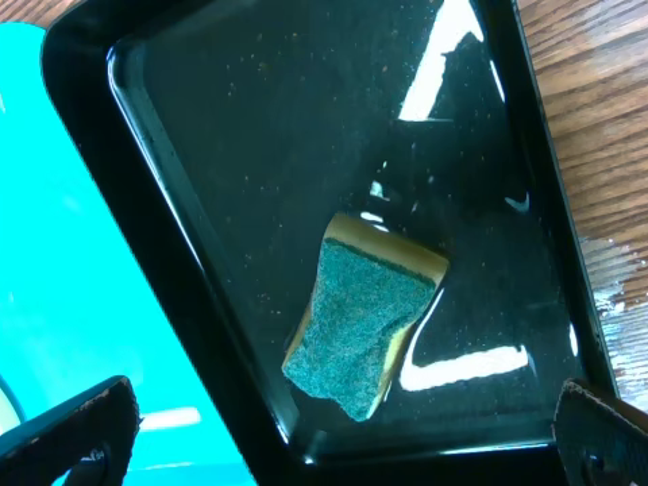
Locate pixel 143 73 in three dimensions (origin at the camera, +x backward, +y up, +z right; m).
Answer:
(-0.218, 0.083, -0.088)

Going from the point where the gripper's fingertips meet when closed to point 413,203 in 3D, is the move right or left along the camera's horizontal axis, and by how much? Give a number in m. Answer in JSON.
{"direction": "right", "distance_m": 0.037}

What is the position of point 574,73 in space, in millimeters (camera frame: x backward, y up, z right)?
(-165, 66, 98)

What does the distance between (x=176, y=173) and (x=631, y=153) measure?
0.209 m

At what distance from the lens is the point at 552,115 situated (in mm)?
172

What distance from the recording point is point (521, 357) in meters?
0.211

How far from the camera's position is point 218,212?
23.3 cm

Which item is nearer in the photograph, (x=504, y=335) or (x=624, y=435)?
(x=624, y=435)

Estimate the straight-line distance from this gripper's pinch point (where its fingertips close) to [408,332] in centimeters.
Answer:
11.6

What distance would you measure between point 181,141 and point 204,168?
0.017 metres

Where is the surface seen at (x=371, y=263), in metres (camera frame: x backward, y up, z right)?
(-0.190, -0.009, 0.021)

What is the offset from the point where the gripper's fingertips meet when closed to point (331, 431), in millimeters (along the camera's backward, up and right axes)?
(-168, -79, 0)

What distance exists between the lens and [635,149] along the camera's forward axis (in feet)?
0.546

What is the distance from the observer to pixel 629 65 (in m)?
0.158

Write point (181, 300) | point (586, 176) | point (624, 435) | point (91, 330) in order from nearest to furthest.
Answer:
1. point (624, 435)
2. point (586, 176)
3. point (181, 300)
4. point (91, 330)

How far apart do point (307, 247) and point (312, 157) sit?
0.047m

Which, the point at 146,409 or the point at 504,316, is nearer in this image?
the point at 504,316

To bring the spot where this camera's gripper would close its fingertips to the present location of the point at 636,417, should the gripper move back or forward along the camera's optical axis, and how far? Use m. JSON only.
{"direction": "back", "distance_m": 0.024}

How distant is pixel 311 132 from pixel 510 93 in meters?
0.088

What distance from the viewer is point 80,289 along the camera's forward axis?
290mm

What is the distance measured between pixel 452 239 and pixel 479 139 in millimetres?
46

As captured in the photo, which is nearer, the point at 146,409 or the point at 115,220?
the point at 115,220

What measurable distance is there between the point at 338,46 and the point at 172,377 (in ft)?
0.747

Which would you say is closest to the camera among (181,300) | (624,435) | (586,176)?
(624,435)

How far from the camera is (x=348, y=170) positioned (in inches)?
8.07

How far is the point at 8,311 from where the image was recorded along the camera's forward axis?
0.320 m

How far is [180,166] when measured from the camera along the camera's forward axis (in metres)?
0.230
